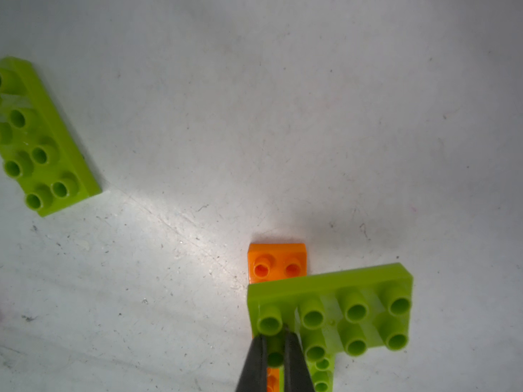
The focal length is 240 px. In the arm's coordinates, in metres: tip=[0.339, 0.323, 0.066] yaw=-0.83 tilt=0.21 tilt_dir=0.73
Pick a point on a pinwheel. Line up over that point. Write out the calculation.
Pinwheel: at (329, 295)
Spot straight below the gripper: (278, 350)
Offset right in the picture ~ 0.020 m
Offset up in the picture ~ 0.021 m
Picture right, in the arm's axes = (cos(yaw), sin(yaw)) = (cos(-0.83), sin(-0.83)) = (0.675, -0.738)
Picture up, in the arm's axes = (-sin(yaw), cos(yaw)) = (0.738, 0.675)
Move = offset right * picture right + offset up * picture up = 0.020 * (0.675, -0.738) + 0.021 * (0.738, 0.675) = (0.029, -0.001) m
New position = tip + move = (0.339, 0.323) + (0.029, -0.001) = (0.368, 0.322) m
Distance to move = sqrt(0.029**2 + (-0.001)**2) = 0.029 m
Lined up to begin with (within 0.02 m)? 0.029 >= 0.02, so no
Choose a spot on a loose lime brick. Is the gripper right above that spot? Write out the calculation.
Loose lime brick: at (33, 136)
Spot straight below the gripper: (278, 350)
Offset right in the picture ~ -0.117 m
Offset up in the picture ~ 0.077 m
Picture right, in the arm's axes = (cos(yaw), sin(yaw)) = (cos(-0.83), sin(-0.83)) = (0.675, -0.738)
Picture up, in the arm's axes = (-sin(yaw), cos(yaw)) = (0.738, 0.675)
Move = offset right * picture right + offset up * picture up = -0.117 * (0.675, -0.738) + 0.077 * (0.738, 0.675) = (-0.022, 0.138) m
New position = tip + move = (0.339, 0.323) + (-0.022, 0.138) = (0.317, 0.461) m
Distance to move = sqrt((-0.022)**2 + 0.138**2) = 0.140 m
Lined up (within 0.02 m)? 0.140 >= 0.02, so no
